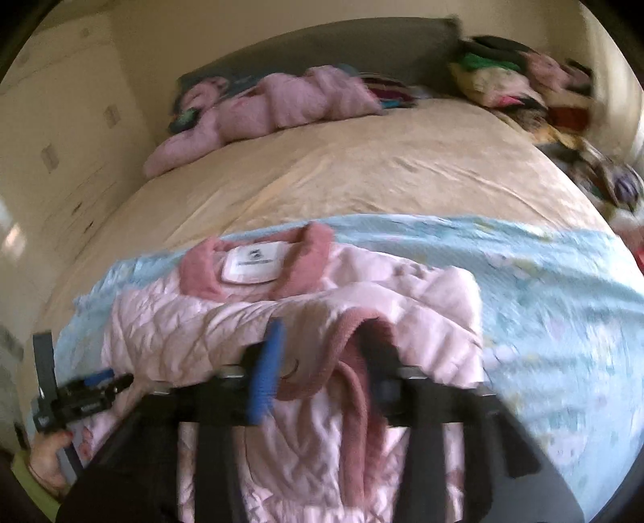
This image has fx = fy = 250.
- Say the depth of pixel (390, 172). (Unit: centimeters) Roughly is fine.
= 51
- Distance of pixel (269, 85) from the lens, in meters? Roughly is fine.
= 0.88
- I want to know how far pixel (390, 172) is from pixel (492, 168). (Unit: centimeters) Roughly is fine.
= 27
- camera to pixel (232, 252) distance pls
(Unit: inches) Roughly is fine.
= 14
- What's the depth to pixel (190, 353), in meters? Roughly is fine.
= 0.17
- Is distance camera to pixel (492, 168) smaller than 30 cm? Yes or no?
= No
